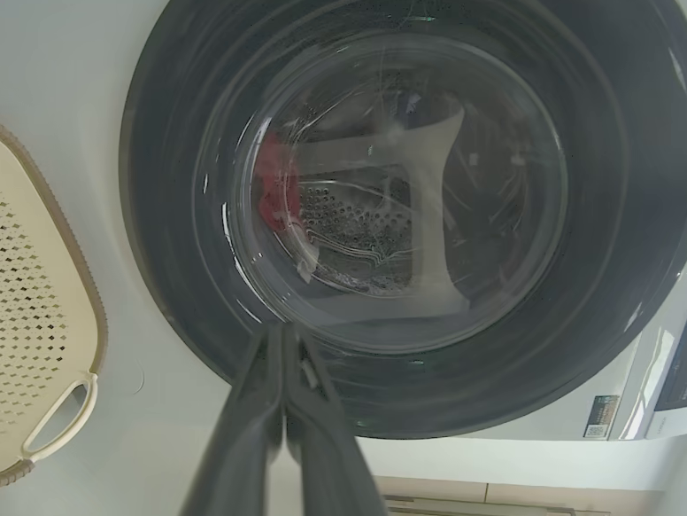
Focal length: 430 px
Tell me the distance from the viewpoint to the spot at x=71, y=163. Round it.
The camera is 34cm from the spot at x=71, y=163.
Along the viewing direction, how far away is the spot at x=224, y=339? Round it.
Looks like 41cm.
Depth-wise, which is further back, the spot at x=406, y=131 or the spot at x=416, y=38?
The spot at x=406, y=131 is further away.
